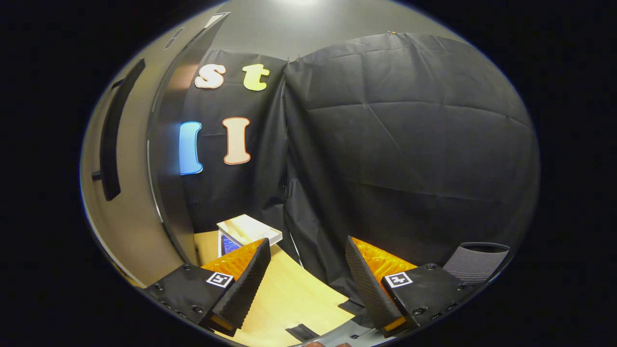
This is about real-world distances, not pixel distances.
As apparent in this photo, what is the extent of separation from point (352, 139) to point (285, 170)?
0.482 metres

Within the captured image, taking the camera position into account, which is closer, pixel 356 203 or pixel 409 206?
pixel 409 206

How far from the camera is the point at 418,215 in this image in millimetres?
452

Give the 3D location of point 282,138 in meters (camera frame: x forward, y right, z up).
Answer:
(0.855, -0.156, 0.255)

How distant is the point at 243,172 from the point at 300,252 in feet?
2.266

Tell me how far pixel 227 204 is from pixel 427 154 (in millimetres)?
953

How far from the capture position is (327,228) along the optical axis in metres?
0.798

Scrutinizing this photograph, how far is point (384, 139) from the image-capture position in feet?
1.619

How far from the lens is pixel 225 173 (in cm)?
72.2

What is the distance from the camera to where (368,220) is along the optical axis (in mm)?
599

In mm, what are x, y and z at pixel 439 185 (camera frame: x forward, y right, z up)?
(387, 447, -33)

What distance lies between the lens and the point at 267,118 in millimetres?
837

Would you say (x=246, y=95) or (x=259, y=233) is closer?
(x=259, y=233)

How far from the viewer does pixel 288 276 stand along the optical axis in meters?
0.449

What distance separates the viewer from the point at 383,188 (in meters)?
0.533

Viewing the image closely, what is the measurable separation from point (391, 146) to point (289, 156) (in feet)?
1.886

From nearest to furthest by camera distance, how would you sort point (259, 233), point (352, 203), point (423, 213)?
1. point (423, 213)
2. point (259, 233)
3. point (352, 203)

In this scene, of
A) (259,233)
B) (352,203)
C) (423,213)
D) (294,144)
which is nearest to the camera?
(423,213)

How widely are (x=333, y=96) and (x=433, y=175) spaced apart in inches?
21.23

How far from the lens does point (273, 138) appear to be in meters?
0.861

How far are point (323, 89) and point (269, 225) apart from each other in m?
0.933

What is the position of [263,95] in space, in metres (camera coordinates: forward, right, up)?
(0.780, -0.277, 0.556)

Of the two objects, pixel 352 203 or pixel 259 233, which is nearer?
pixel 259 233
